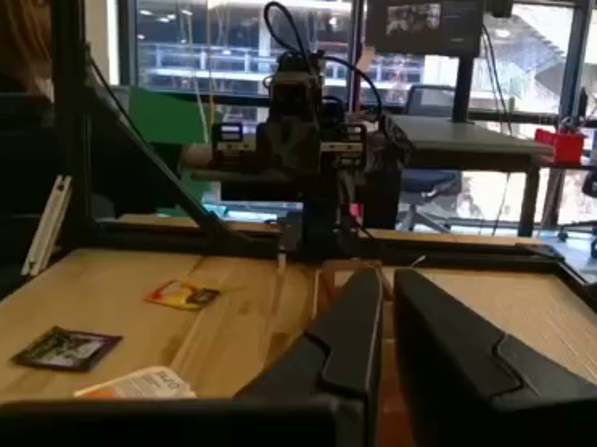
From this vantage point, how far off is the spot at column 567, row 8? -> 334 centimetres
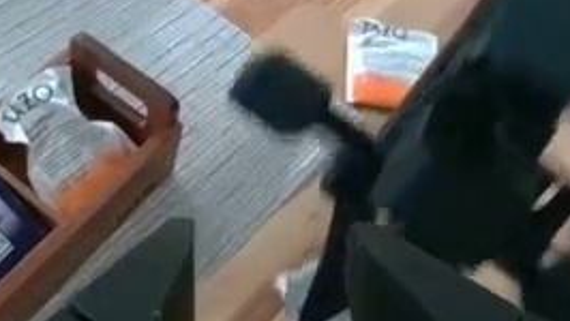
From this vantage point, how far off is the spot at column 416, row 268? -> 9 centimetres
